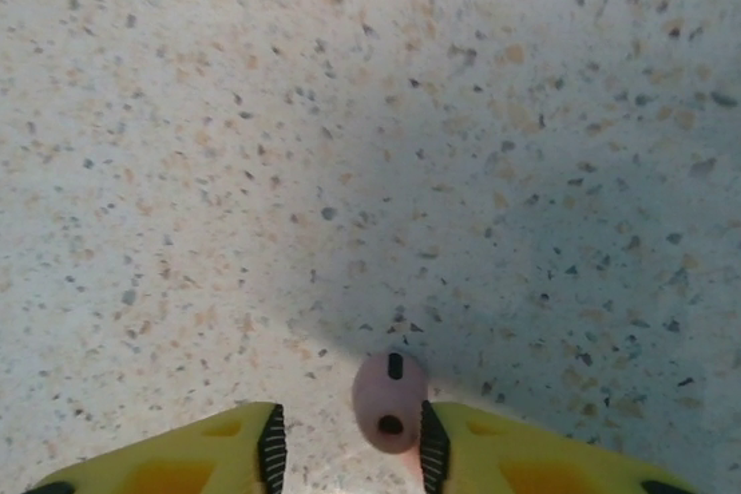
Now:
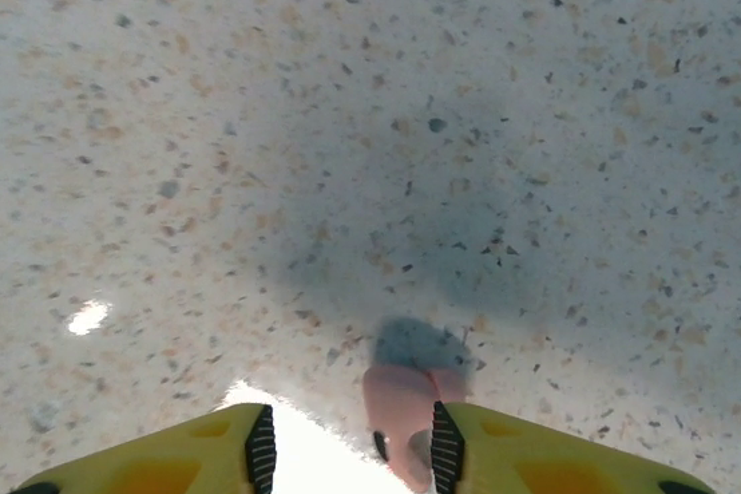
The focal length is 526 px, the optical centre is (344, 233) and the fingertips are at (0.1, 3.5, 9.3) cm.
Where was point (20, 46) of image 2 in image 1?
[25, 194]
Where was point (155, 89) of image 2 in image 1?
[113, 214]
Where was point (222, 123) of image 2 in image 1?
[162, 236]
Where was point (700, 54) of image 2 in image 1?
[562, 106]
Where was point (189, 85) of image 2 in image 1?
[136, 207]
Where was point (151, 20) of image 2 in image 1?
[106, 159]
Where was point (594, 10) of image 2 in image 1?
[449, 83]
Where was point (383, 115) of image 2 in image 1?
[283, 211]
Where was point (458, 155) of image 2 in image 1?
[351, 239]
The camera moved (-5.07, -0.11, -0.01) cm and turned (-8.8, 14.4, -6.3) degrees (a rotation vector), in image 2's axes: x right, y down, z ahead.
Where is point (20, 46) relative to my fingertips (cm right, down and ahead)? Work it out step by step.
Same point in image 1: (25, 194)
Lens distortion: small
Corrected for the turn = (25, 194) rotated by (8.8, -14.4, 6.3) degrees = (-196, 39)
Shift in x = -196 - 20 = -216 px
Pixels from centre = -196 - 344 = -540 px
Depth = (focal length * move right - pixels from centre * move ahead) / shift = (526 * (-5.07) - (-540) * (-0.01)) / (-216) = (-2666.82 - 5.4) / (-216) = -2672.22 / (-216) = 12.4 cm
Right of the camera = (x - centre x) * depth / focal length = (20 - 344) * 12.4 / 526 = -7.6 cm
Down from the camera = (y - centre y) * depth / focal length = (46 - 233) * 12.4 / 526 = -4.4 cm
Offset = (right, down, depth) - fingertips = (-7.6, -4.4, 12.4) - (0.1, 3.5, 9.3) = (-7.7, -7.9, 3.1) cm
Between the fingers? no
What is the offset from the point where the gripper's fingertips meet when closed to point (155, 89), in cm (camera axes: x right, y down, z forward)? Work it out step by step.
Same point in image 1: (113, 214)
Lens distortion: small
Corrected for the turn = (113, 214) rotated by (8.8, -14.4, 6.3) degrees = (-68, 83)
Shift in x = -68 - 155 = -223 px
Pixels from centre = -68 - 344 = -412 px
Depth = (focal length * move right - pixels from centre * move ahead) / shift = (526 * (-5.07) - (-412) * (-0.01)) / (-223) = (-2666.82 - 4.12) / (-223) = -2670.94 / (-223) = 12.0 cm
Right of the camera = (x - centre x) * depth / focal length = (155 - 344) * 12.0 / 526 = -4.3 cm
Down from the camera = (y - centre y) * depth / focal length = (89 - 233) * 12.0 / 526 = -3.3 cm
Offset = (right, down, depth) - fingertips = (-4.3, -3.3, 12.0) - (0.1, 3.5, 9.3) = (-4.4, -6.8, 2.7) cm
Between the fingers? no
